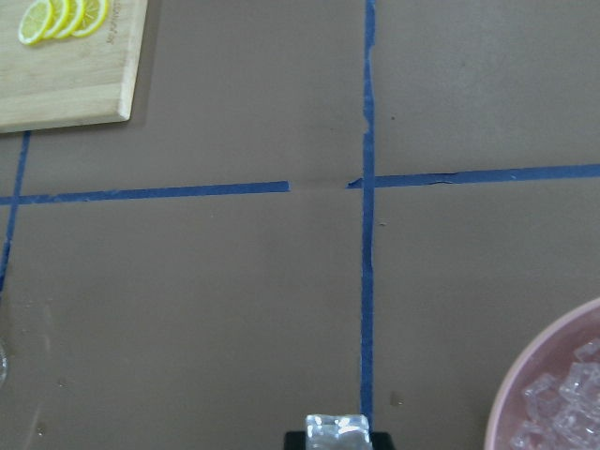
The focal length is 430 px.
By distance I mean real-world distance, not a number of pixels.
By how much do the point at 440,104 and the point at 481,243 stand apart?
12.5cm

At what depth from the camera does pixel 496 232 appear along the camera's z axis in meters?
0.337

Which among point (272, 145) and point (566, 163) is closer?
point (566, 163)

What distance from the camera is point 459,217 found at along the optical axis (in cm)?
34.8

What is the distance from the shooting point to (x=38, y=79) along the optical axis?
0.498 metres

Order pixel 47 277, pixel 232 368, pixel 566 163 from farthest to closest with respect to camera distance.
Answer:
pixel 47 277
pixel 232 368
pixel 566 163

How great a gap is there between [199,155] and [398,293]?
0.234 metres

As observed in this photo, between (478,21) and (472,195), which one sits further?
(478,21)

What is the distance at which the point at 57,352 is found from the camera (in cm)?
42.8

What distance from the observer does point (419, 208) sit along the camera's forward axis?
358mm

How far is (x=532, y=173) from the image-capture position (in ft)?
1.113

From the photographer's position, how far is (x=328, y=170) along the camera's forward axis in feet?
1.276

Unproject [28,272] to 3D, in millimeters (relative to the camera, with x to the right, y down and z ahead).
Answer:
(-290, 52, 461)

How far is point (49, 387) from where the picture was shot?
0.422 m

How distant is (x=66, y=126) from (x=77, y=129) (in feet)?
0.043

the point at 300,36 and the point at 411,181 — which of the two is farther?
the point at 300,36

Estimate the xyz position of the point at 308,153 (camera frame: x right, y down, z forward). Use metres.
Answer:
(0.007, -0.065, 0.398)

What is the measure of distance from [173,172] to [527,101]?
0.326 m

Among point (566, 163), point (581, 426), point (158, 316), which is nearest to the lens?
point (581, 426)

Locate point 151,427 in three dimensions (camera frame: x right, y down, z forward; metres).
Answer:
(-0.132, 0.181, 0.383)

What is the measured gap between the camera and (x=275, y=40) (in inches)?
17.19

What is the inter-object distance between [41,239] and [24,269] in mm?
36

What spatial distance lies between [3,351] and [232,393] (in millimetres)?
262
